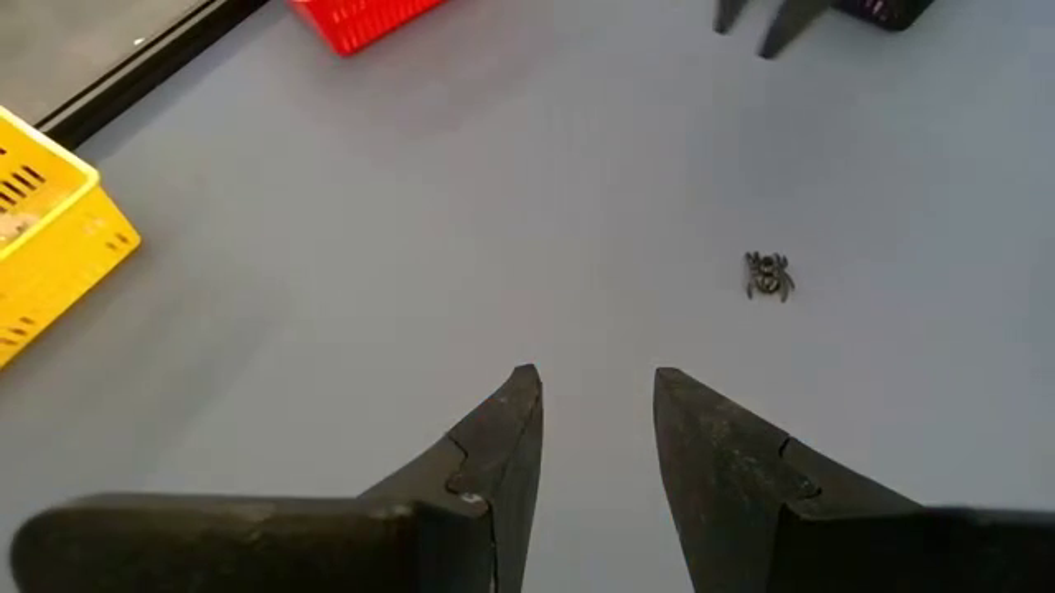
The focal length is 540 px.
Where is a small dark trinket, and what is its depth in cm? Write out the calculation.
Pixel: (767, 266)
Edge pixels: (747, 276), (790, 276)
Size in the image = 790 - 747 = 43 px
True size: about 2.4 cm
Depth = focal length * true size / size in the image = 540 * 2.4 / 43 = 30.1 cm
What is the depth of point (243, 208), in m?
0.33
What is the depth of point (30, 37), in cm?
40.7
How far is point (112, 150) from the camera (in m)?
0.36
